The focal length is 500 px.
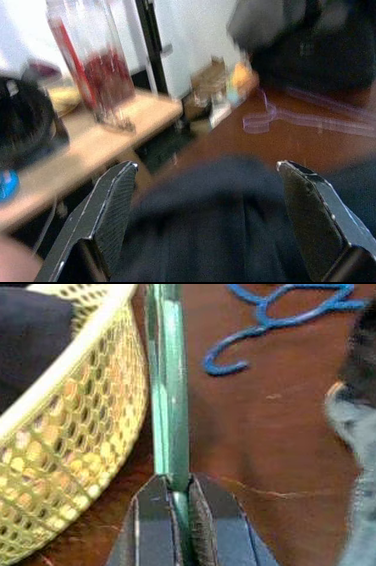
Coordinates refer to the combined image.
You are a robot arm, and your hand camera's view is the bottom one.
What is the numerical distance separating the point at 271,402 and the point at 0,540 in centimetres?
18.3

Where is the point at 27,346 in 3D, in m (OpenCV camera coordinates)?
(-0.111, -0.054, 0.329)

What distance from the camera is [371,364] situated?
0.811 feet

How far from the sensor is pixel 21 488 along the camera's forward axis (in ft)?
0.816

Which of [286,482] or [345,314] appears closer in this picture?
[286,482]

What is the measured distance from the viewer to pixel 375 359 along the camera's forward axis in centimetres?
24.4

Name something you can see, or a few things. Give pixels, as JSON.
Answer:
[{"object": "teal green hanger", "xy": [166, 360]}]

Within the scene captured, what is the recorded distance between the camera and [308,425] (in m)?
0.286

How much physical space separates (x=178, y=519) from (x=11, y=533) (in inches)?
7.58

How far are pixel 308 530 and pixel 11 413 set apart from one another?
0.146m

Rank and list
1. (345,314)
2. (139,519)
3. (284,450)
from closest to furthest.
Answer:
(139,519) → (284,450) → (345,314)

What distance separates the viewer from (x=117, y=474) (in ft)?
1.051

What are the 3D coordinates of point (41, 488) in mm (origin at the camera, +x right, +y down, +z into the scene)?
(-79, 34, 260)

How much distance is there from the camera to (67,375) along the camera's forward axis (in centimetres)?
23.6

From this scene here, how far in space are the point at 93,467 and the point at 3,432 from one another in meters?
0.074

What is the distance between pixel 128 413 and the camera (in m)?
0.299

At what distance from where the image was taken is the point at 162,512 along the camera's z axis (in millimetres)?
87

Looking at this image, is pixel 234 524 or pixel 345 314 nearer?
pixel 234 524
